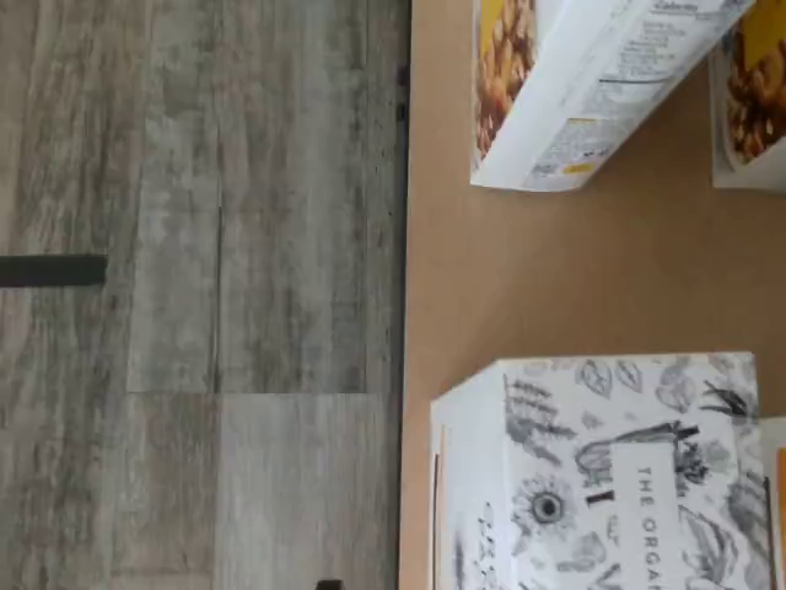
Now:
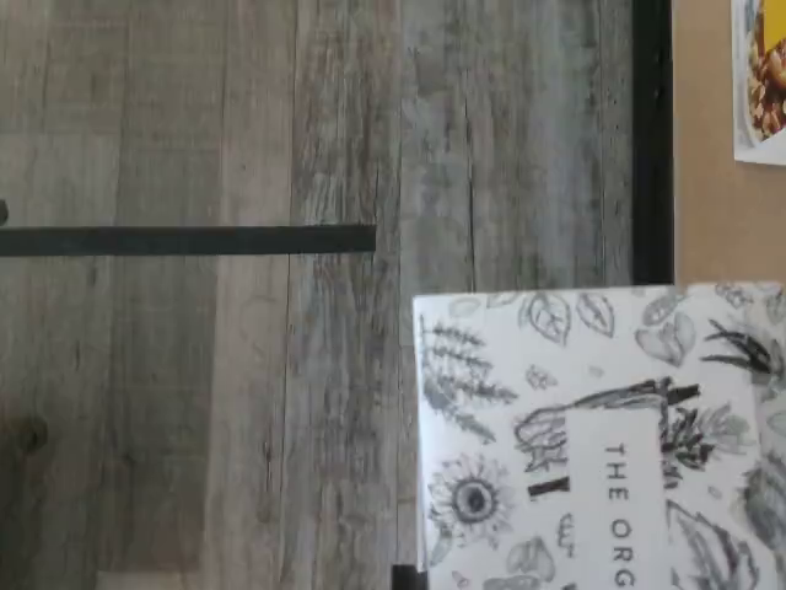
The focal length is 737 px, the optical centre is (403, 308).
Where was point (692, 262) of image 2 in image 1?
[422, 293]
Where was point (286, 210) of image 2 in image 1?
[6, 239]
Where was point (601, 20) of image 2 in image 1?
[368, 41]
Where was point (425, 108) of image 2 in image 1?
[172, 129]
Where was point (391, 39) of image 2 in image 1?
[138, 56]
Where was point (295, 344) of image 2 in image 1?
[3, 391]
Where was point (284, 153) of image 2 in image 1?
[8, 175]
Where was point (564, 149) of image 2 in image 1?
[325, 175]
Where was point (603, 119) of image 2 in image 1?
[368, 145]
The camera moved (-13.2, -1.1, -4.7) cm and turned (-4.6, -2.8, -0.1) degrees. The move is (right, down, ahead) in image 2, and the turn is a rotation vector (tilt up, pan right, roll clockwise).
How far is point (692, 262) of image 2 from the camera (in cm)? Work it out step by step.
Same point in image 1: (422, 293)
Lens distortion: small
With the camera's turn undone = (422, 293) rotated by (4.6, 2.8, 0.1) degrees = (458, 234)
Disparity in x = 458 - 692 = -234 px
Pixels from centre = 458 - 403 = 55 px
Depth = (focal length * move right - pixels from centre * move ahead) / disparity = (737 * (-13.2) - 55 * (-4.7)) / (-234) = (-9728.4 - (-258.5)) / (-234) = -9469.9 / (-234) = 40.5 cm
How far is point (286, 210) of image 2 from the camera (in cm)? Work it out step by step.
Same point in image 1: (6, 239)
Lens distortion: small
With the camera's turn undone = (6, 239) rotated by (4.6, 2.8, 0.1) degrees = (48, 181)
Disparity in x = 48 - 286 = -238 px
Pixels from centre = 48 - 403 = -355 px
Depth = (focal length * move right - pixels from centre * move ahead) / disparity = (737 * (-13.2) - (-355) * (-4.7)) / (-238) = (-9728.4 - 1668.5) / (-238) = -11396.9 / (-238) = 47.9 cm
